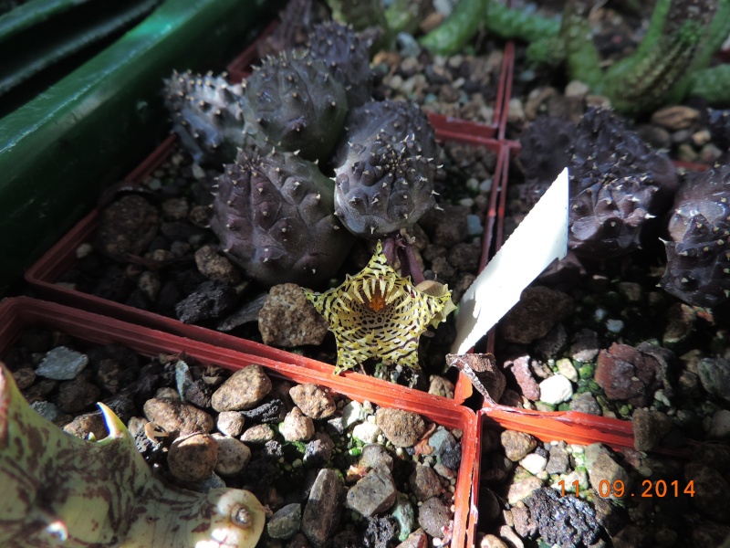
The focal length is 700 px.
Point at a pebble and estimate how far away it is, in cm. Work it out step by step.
Pixel: (535, 314)
Opposite edges: (502, 335), (566, 294)
Apparent size = sqrt((566 - 502)^2 + (335 - 294)^2) = 76 px
Real size ≈ 1.5 cm
Distance = focal length * real size / apparent size = 700 * 1.5 / 76 = 13.8 cm
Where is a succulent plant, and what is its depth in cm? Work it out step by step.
Pixel: (613, 185)
Opposite edges: (610, 257), (617, 116)
Apparent size = sqrt((617 - 610)^2 + (257 - 116)^2) = 141 px
Real size ≈ 2.8 cm
Distance = focal length * real size / apparent size = 700 * 2.8 / 141 = 13.9 cm
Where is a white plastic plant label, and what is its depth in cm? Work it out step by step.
Pixel: (516, 265)
Opposite edges: (452, 351), (567, 168)
Apparent size = sqrt((567 - 452)^2 + (351 - 168)^2) = 216 px
Real size ≈ 3.6 cm
Distance = focal length * real size / apparent size = 700 * 3.6 / 216 = 11.7 cm
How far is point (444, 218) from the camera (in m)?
0.16
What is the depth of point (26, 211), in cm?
13.9
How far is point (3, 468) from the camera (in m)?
0.09
